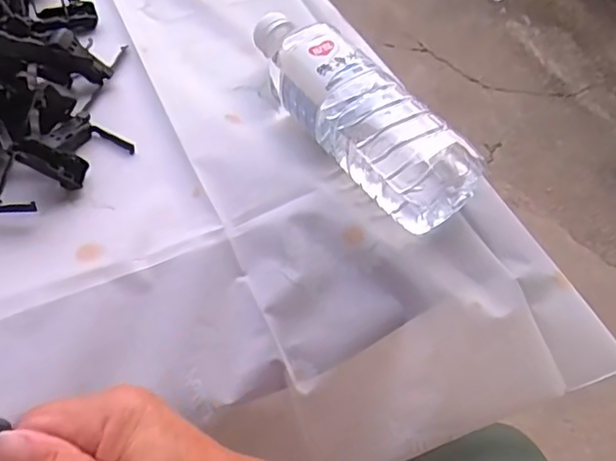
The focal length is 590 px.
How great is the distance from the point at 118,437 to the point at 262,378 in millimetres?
109

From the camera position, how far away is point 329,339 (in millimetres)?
350

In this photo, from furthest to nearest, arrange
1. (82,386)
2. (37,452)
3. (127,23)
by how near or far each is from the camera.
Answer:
(127,23) > (82,386) > (37,452)

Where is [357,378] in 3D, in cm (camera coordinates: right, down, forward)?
(3.0, 8.8, 34.7)

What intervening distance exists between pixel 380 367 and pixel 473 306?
0.226 feet

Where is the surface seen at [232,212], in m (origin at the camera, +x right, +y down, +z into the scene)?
(-0.050, -0.012, 0.388)

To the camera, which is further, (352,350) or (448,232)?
(448,232)

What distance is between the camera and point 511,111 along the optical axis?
1.347 metres

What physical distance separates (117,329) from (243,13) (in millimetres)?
313

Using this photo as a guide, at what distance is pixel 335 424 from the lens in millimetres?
338

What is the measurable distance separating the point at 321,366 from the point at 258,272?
0.070m

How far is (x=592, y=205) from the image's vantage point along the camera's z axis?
3.931 feet

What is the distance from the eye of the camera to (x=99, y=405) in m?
0.242

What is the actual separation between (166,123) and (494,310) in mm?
265

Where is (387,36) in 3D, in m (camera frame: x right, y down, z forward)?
(0.200, -0.485, 1.487)

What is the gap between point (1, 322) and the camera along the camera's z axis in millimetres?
335

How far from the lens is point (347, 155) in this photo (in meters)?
0.404

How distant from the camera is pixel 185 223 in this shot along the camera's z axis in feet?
1.264

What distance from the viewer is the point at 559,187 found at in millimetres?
1219

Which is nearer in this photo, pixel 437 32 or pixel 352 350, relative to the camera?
pixel 352 350

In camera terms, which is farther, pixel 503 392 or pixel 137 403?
pixel 503 392

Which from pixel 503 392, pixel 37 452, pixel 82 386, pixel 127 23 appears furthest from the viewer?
pixel 127 23

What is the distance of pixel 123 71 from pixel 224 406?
0.284 meters
